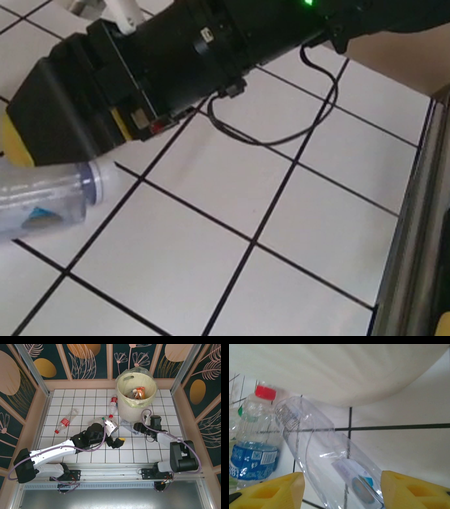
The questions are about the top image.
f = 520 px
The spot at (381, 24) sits two hundred thirty-three millimetres from the camera.
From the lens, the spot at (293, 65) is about five hundred fifty-seven millimetres away.
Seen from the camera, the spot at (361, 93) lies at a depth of five hundred fifty-eight millimetres.
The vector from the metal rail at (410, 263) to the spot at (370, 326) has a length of seventy-one millimetres.
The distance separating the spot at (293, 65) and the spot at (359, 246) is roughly two hundred nineteen millimetres.
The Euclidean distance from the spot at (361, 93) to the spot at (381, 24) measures three hundred thirty-five millimetres.
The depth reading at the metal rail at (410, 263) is four hundred twenty-five millimetres.
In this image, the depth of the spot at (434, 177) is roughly five hundred one millimetres.
